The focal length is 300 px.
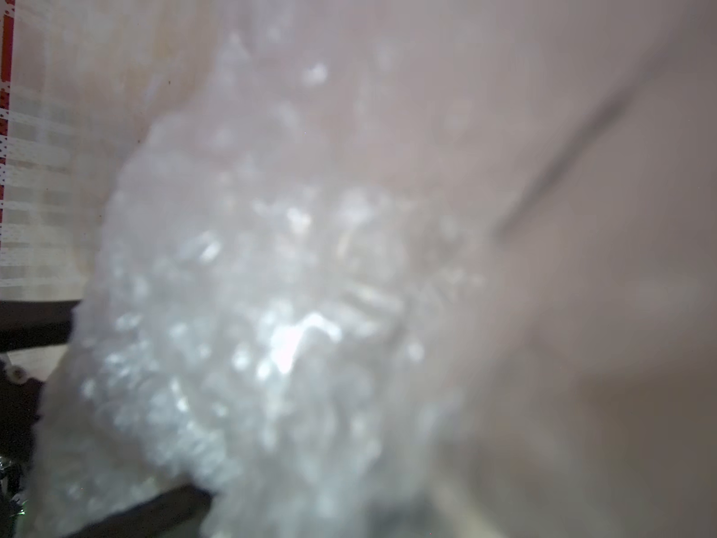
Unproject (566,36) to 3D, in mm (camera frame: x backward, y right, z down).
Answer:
(-73, 54, -56)

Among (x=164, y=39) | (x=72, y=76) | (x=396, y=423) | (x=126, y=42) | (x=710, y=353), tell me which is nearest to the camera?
(x=710, y=353)

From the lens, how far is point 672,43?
0.062 meters

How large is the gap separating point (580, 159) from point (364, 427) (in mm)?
93

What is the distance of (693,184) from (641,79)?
26mm

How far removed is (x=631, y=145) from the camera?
0.066m

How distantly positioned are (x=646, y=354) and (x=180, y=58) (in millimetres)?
239

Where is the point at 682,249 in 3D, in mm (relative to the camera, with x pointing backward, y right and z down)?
(-62, 74, -4)

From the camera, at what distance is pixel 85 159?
260 mm

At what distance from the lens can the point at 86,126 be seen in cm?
25.8

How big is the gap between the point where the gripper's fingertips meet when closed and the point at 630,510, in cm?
6.4

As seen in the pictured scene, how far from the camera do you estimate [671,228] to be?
0.063 meters

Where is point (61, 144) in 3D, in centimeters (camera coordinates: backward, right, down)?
(-29.1, -26.4, -10.4)

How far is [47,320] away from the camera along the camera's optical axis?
0.090 meters

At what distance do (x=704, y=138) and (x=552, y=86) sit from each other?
0.034 metres

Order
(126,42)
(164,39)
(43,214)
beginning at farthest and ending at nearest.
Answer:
(43,214), (126,42), (164,39)

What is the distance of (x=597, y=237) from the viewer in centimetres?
7.1

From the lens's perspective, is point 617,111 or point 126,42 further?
point 126,42

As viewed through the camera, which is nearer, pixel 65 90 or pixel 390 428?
pixel 390 428

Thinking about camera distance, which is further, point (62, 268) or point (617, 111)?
point (62, 268)

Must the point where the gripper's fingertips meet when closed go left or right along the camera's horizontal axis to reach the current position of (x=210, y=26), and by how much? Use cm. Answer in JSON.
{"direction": "left", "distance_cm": 8.3}

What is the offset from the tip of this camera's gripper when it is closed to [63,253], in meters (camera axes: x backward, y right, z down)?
(-0.200, -0.274, -0.062)

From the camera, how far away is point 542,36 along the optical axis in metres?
0.076

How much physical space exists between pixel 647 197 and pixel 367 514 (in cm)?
9.0

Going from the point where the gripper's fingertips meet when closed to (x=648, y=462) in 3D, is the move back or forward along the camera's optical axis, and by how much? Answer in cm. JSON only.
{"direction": "back", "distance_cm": 2.9}

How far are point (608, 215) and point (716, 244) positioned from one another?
0.020 meters

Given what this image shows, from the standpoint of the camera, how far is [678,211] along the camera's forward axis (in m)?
0.062
